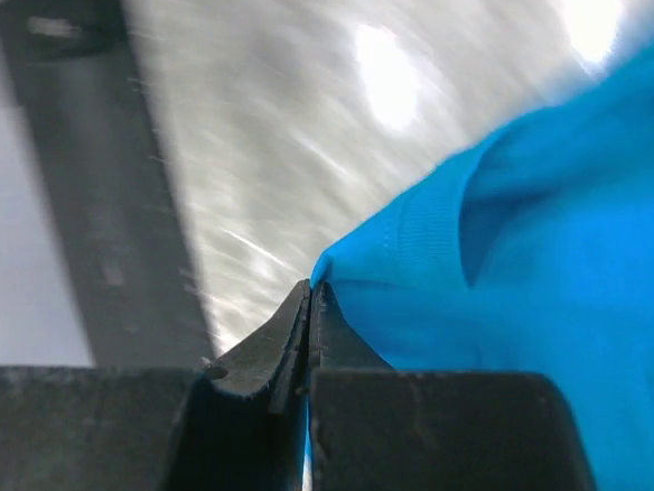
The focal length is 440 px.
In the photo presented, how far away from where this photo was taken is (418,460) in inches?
1.18

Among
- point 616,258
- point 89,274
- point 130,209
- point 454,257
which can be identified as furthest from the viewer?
point 89,274

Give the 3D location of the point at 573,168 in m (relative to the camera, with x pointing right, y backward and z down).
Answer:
(0.098, -0.172, -0.030)

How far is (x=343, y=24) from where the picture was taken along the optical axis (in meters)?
0.208

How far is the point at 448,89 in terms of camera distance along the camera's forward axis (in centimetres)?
19.7

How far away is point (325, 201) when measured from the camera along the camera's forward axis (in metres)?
0.235

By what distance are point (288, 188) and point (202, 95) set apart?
0.243 feet

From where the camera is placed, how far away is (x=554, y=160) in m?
0.171

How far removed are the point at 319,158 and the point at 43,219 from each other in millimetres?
228

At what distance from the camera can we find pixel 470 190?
174 millimetres

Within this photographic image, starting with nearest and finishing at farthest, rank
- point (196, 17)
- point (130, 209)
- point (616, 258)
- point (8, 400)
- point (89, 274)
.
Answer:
point (8, 400) → point (616, 258) → point (196, 17) → point (130, 209) → point (89, 274)

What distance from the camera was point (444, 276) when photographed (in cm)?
15.2

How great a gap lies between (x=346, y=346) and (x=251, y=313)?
19.4 cm

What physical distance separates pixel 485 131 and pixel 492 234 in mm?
47

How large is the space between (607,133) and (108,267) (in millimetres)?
304

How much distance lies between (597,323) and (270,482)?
0.561 ft

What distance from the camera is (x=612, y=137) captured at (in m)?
0.167

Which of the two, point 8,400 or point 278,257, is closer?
point 8,400

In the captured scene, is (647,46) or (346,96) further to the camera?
(346,96)

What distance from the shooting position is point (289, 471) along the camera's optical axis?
0.071 meters

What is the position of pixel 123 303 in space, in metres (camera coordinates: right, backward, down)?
(-0.144, -0.313, 0.041)

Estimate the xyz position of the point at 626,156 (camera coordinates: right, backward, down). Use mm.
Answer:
(116, -167, -34)

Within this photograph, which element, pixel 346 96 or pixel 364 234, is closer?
pixel 364 234
